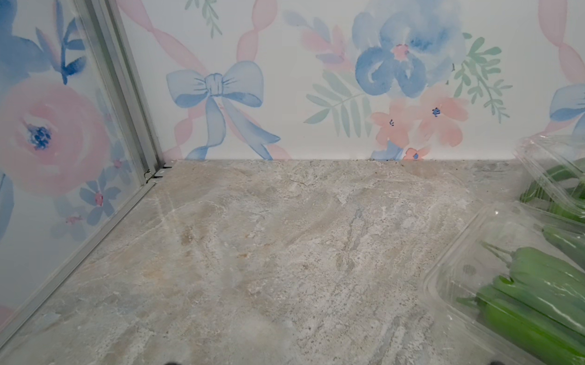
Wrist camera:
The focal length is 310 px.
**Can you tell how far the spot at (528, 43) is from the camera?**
0.400 meters.

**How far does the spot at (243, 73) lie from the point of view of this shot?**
0.472 meters.

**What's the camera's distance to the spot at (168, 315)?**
0.266 meters.

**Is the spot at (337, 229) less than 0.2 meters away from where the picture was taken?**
Nope.

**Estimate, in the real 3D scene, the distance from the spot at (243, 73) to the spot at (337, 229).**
0.267 meters.

